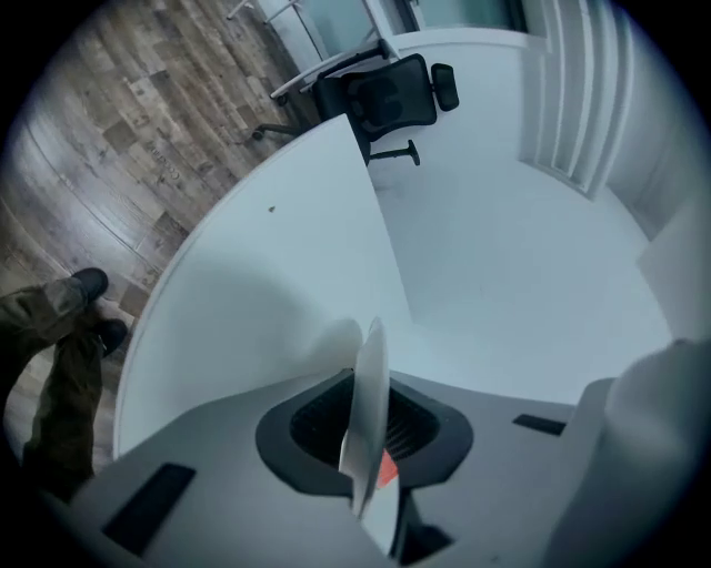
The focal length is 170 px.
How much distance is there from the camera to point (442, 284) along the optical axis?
0.626 m

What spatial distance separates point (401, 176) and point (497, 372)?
1372 mm

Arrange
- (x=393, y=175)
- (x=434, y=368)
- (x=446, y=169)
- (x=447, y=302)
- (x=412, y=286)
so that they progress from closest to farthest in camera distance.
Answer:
(x=434, y=368) → (x=447, y=302) → (x=412, y=286) → (x=446, y=169) → (x=393, y=175)

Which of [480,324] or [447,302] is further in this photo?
[447,302]

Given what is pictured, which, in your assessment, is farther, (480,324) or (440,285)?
(440,285)

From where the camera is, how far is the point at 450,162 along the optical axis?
1079mm

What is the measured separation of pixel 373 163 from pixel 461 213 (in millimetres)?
1150

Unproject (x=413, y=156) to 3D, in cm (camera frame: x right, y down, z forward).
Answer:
(31.0, -70.7, 76.2)

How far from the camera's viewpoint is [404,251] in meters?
0.780

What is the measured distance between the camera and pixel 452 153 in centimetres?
102.9

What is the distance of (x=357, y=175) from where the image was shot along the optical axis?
16.1 cm

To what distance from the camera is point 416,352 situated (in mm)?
535

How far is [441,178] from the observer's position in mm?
1001

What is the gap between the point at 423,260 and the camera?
0.716 meters

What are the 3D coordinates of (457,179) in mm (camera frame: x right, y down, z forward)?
(687, -735, 941)

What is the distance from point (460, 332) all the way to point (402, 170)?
1.335m

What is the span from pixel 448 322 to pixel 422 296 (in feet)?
0.455
